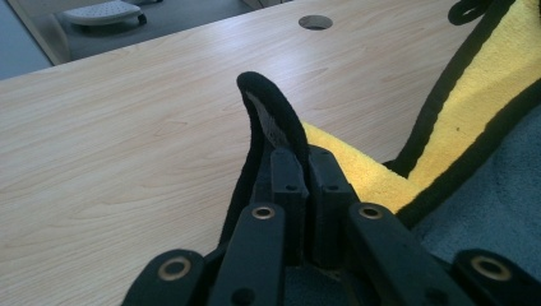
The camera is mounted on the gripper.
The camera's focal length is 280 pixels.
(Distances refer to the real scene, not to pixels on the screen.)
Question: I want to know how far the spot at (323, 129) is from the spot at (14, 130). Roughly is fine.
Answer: approximately 12 inches

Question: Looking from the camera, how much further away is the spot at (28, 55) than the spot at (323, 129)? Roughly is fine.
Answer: approximately 34 inches

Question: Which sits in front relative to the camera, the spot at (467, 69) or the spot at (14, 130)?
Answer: the spot at (467, 69)

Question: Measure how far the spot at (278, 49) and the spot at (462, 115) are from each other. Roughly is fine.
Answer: approximately 9 inches

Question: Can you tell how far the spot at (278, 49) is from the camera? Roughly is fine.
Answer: approximately 14 inches

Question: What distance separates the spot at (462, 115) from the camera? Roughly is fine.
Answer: approximately 7 inches

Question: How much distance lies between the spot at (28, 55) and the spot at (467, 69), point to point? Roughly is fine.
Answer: approximately 59 inches

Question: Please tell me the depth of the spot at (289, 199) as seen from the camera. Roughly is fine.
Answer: approximately 3 inches

